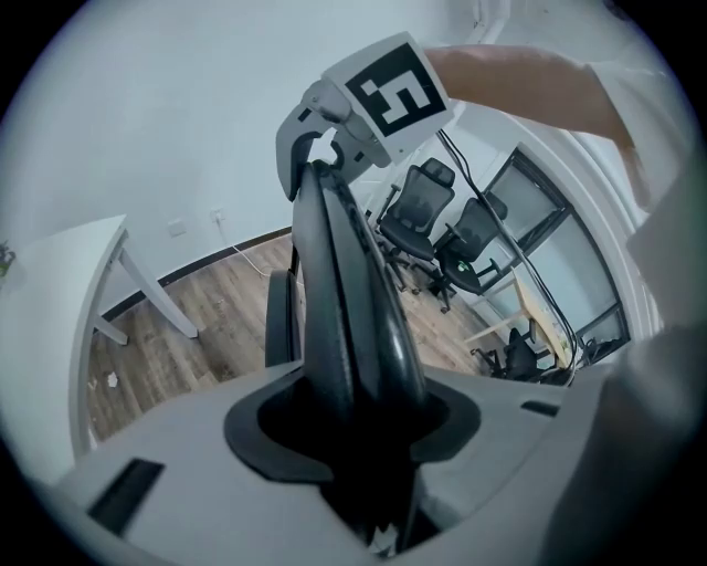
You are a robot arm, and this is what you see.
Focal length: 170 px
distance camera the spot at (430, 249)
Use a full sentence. In camera coordinates, the spot at (430, 249) has a depth of 51.3 inches.
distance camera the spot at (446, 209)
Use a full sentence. In camera coordinates, the spot at (446, 209) has a depth of 65.4 inches.
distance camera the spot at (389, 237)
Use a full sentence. In camera coordinates, the spot at (389, 237) has a depth of 48.6 inches.
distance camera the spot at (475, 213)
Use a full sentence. In camera coordinates, the spot at (475, 213) has a depth of 53.9 inches.
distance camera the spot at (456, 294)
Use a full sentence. In camera coordinates, the spot at (456, 294) has a depth of 79.1 inches.
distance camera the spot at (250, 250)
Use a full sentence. In camera coordinates, the spot at (250, 250) has a depth of 47.3 inches.
